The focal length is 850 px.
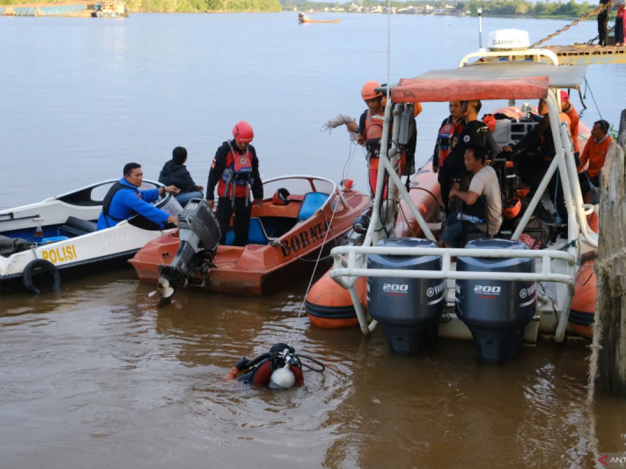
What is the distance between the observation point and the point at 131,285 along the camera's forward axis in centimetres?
910

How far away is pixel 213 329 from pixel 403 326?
6.68ft

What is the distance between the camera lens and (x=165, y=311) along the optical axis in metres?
8.26

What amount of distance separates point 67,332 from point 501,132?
536 cm

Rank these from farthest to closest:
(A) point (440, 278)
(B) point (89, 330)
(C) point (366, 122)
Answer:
1. (C) point (366, 122)
2. (B) point (89, 330)
3. (A) point (440, 278)

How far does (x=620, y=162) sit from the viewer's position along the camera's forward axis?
5583 millimetres

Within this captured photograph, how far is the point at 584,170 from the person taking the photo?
29.6 feet

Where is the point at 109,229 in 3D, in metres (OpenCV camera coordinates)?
(-2.24, -0.05, 9.33)

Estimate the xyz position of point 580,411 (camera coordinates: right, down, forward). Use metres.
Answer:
(1.86, 1.23, 5.91)

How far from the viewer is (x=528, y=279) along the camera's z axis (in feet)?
19.3

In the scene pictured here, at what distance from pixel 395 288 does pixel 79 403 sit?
2442 mm

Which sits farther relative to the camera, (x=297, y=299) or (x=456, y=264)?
(x=297, y=299)

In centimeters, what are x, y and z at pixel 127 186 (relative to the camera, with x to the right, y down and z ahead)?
(-204, -53, 933)

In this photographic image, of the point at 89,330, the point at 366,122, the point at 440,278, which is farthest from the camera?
the point at 366,122

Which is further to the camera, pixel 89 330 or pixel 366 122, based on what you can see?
pixel 366 122

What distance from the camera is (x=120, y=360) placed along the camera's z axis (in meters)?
6.94

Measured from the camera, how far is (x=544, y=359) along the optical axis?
682 cm

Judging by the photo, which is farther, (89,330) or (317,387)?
(89,330)

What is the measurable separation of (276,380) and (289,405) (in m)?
0.23

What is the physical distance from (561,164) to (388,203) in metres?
1.61

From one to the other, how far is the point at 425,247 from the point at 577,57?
469 inches

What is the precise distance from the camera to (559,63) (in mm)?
17054

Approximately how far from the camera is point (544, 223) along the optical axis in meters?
7.93
